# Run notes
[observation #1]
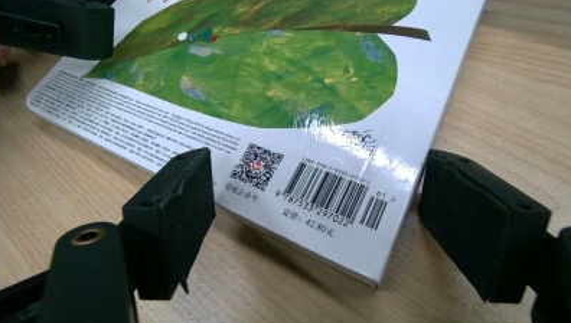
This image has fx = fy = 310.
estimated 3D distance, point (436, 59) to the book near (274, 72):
0.054 m
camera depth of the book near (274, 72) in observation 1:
0.114 m
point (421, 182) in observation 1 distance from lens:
0.093 m
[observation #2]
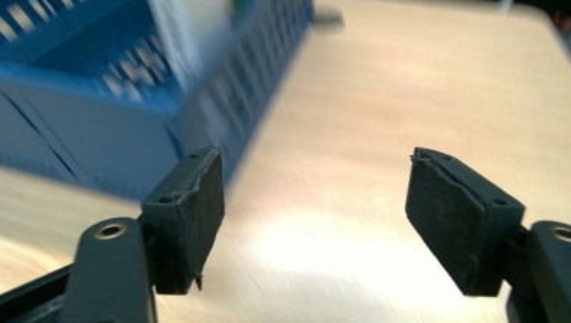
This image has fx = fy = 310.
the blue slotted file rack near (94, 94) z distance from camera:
0.122 m
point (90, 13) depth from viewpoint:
0.265 m
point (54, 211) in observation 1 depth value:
0.136 m
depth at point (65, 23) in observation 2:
0.247 m
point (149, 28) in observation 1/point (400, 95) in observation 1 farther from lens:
point (149, 28) in observation 1
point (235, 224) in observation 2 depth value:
0.184 m
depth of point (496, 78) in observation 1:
0.123 m
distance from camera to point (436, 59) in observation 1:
0.099 m
